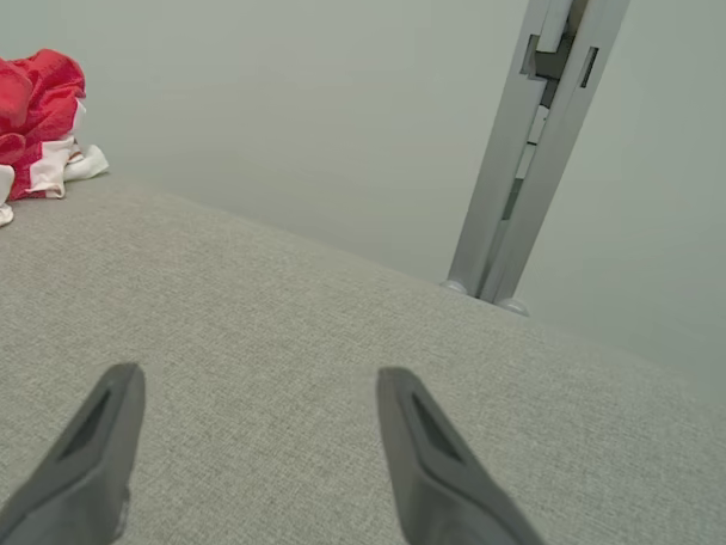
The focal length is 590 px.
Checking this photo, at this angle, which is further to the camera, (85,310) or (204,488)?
(85,310)

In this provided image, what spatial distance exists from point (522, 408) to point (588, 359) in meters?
0.084

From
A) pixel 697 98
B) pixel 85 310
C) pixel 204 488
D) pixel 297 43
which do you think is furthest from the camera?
pixel 297 43

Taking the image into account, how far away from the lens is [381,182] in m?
0.721

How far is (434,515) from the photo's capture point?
0.262 feet

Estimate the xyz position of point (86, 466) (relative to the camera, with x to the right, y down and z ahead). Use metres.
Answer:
(-0.038, 0.027, 0.075)

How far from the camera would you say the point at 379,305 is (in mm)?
371

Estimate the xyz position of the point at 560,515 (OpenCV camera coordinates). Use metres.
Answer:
(0.076, 0.095, 0.241)

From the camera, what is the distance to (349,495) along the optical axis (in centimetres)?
22.6

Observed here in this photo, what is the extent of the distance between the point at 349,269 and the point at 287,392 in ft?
0.540

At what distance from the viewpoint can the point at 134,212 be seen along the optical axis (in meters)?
0.437

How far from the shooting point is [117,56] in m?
0.794

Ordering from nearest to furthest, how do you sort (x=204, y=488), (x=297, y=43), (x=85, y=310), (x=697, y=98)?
(x=204, y=488), (x=85, y=310), (x=697, y=98), (x=297, y=43)

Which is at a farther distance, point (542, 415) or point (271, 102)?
point (271, 102)

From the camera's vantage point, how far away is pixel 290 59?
0.708 meters

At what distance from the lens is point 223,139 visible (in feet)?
2.552

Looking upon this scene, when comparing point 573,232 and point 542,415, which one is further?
point 573,232

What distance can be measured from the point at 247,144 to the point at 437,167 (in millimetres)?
245

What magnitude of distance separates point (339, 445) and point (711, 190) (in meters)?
0.503

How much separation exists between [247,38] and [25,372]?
0.571 meters

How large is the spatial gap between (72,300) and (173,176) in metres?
0.556

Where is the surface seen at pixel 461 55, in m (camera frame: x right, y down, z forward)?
(0.094, -0.215, 0.644)

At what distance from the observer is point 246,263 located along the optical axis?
38.6 cm
